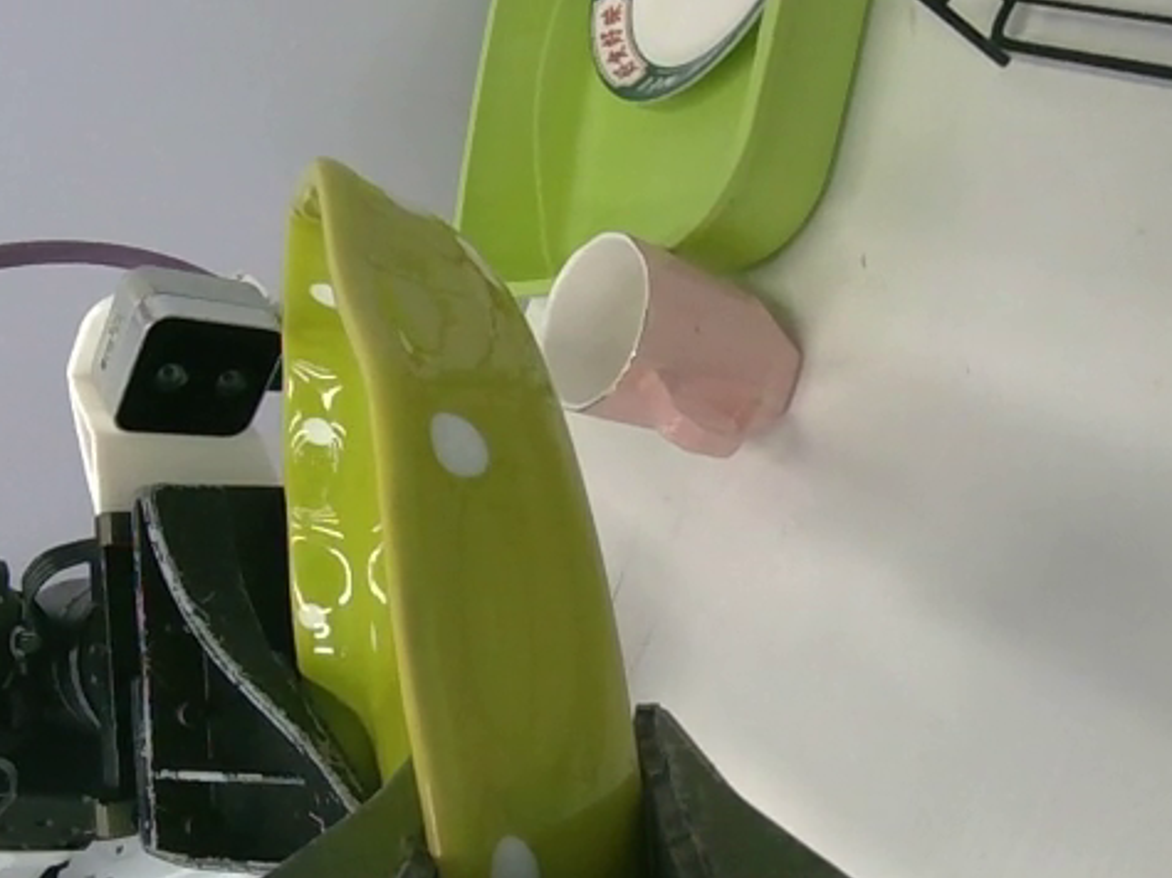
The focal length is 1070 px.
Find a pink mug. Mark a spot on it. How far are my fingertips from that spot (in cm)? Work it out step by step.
Where the fingertips would meet: at (563, 728), depth ≈ 14.9 cm
Pink mug: at (668, 354), depth ≈ 47.0 cm
Forward = object depth - fingertip depth = 47.0 - 14.9 = 32.1 cm
Right of the fingertips ≈ 4.4 cm
Down from the fingertips ≈ -12.6 cm
Straight-line distance = sqrt(forward^2 + right^2 + down^2) = sqrt(32.1^2 + 4.4^2 + (-12.6)^2) = 34.8 cm
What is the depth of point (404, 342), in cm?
11.4
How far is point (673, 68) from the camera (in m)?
0.638
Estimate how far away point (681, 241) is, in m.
0.502
